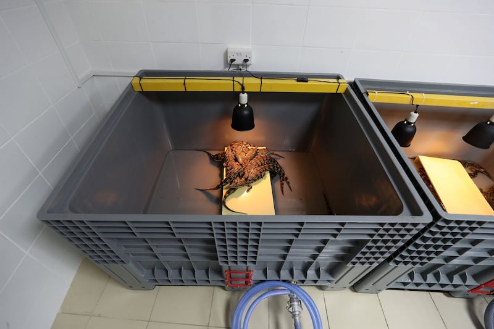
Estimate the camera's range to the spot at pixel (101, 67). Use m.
1.33

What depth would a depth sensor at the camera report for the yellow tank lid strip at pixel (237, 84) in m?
1.24

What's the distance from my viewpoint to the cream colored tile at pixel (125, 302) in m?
1.17

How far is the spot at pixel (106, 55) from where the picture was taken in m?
1.29

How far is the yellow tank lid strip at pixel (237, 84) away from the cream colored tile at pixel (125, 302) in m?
1.06

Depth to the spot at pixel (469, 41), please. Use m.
1.20

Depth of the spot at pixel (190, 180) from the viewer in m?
1.43

